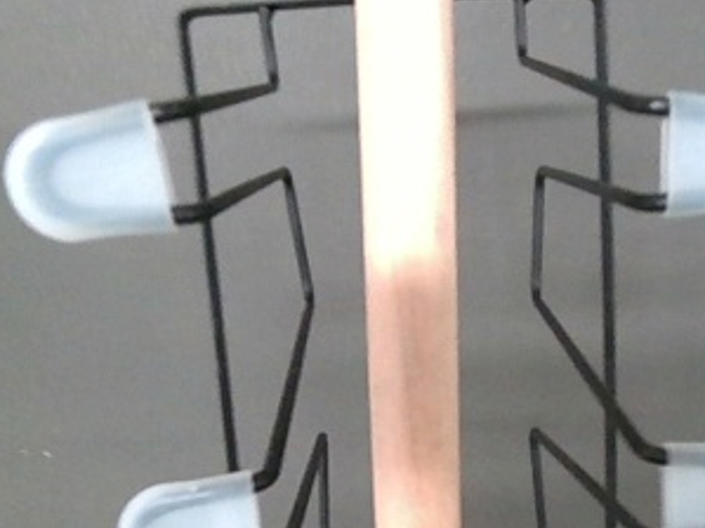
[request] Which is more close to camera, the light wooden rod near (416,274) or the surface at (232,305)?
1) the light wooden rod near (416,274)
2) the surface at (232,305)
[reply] 1
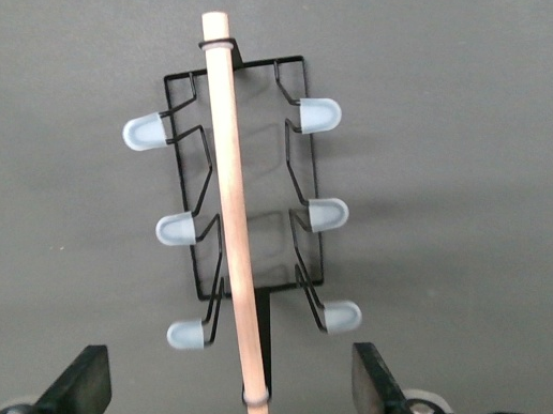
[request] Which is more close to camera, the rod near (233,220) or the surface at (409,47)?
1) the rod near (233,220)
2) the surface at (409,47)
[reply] 1
